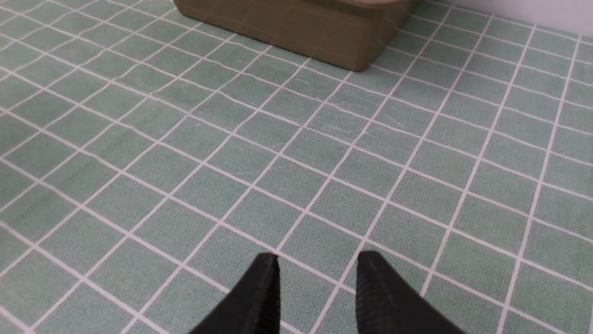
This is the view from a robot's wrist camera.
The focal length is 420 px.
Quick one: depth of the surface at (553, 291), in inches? approximately 10.9 inches
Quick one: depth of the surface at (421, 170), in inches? approximately 13.9 inches
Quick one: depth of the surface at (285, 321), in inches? approximately 10.4 inches
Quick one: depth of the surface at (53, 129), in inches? approximately 15.6 inches
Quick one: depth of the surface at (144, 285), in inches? approximately 11.2 inches
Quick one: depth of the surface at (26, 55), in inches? approximately 19.1 inches
